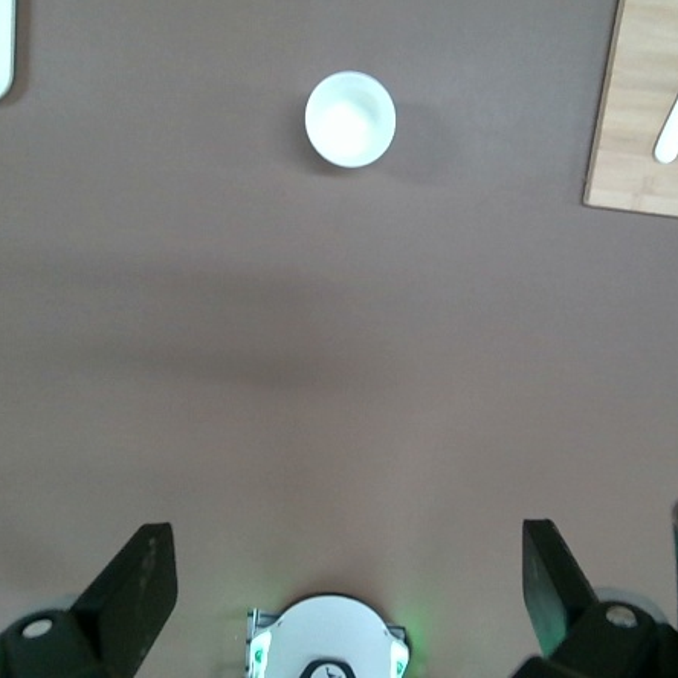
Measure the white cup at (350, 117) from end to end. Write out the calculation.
Actual span: about 7.9 cm
Edge pixels: (350, 71), (350, 167)
Span in pixels = 167 - 71 = 96 px
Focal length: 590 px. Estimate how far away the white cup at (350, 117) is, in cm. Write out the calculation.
Distance from the camera = focal length * actual span / span in pixels = 590 * 7.9 / 96 = 48.6 cm
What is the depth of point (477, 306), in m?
0.62
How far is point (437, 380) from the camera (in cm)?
63.7
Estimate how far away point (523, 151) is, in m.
0.59
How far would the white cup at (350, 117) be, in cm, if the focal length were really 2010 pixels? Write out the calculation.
Distance from the camera = focal length * actual span / span in pixels = 2010 * 7.9 / 96 = 165.4 cm
